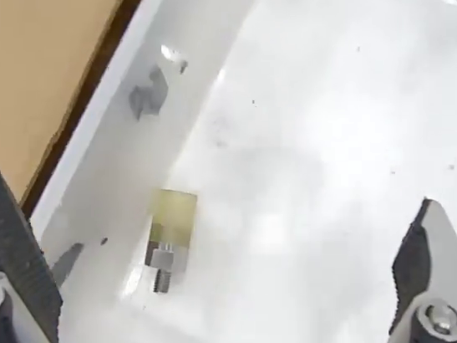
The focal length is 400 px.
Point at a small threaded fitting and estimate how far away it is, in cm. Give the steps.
Location: (167, 238)
Edge pixels: (162, 292), (176, 191)
Apparent size = sqrt((176 - 162)^2 + (292 - 191)^2) = 102 px
True size ≈ 5.8 cm
Depth = focal length * true size / apparent size = 400 * 5.8 / 102 = 22.7 cm
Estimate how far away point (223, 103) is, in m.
0.262
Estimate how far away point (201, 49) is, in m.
0.238
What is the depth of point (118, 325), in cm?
24.1
